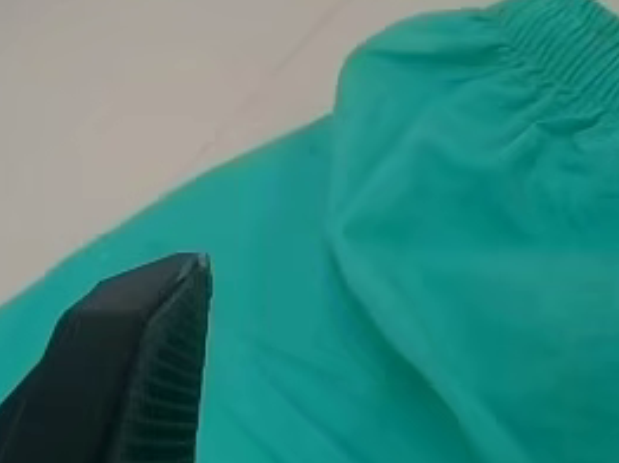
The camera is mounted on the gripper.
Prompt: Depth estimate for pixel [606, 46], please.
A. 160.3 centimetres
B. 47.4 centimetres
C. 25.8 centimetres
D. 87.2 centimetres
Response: C

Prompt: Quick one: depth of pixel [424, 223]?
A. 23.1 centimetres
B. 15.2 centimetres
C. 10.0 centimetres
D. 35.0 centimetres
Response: A

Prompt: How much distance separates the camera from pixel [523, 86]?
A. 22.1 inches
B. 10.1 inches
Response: B

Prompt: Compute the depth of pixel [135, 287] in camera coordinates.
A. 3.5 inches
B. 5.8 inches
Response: A

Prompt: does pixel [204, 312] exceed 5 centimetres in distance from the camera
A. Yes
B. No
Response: A

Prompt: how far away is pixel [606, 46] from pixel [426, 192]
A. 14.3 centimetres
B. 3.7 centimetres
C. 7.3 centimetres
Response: C

